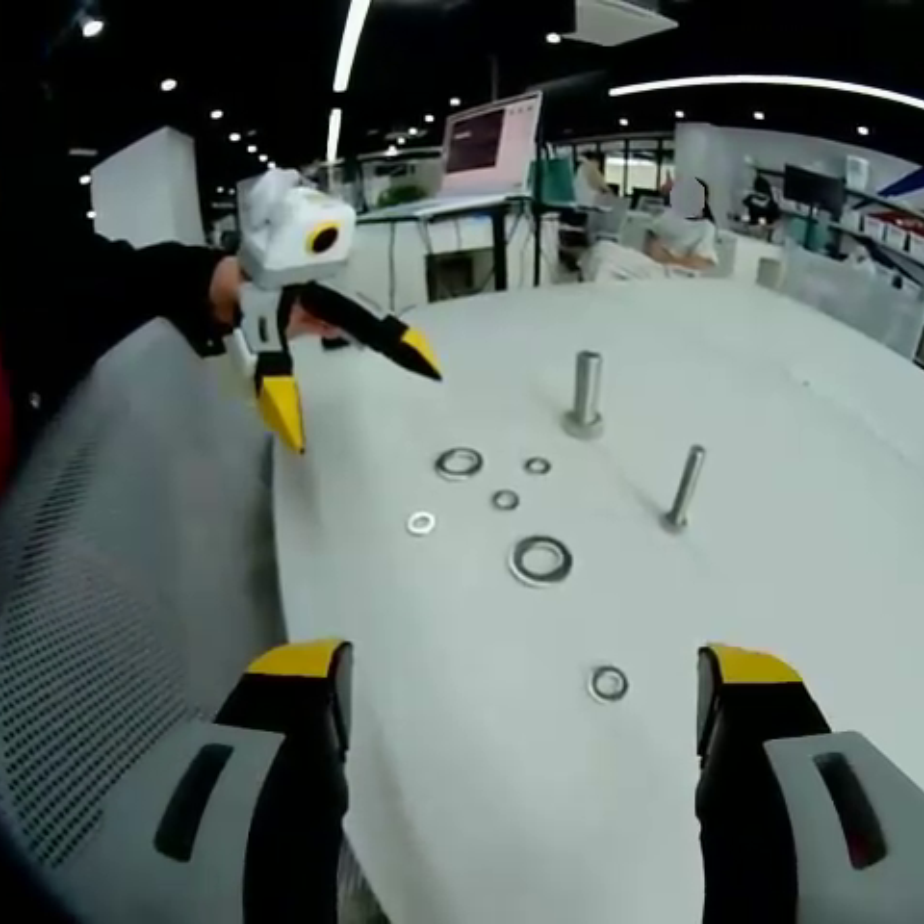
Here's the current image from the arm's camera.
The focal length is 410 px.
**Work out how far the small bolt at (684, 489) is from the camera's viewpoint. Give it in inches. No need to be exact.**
~9 in

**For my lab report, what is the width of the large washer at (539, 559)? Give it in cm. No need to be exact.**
~4 cm

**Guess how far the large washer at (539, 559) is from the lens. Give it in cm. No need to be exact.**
~23 cm

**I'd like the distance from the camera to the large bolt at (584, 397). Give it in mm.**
~302 mm

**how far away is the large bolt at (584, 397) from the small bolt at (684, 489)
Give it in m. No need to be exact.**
~0.11 m

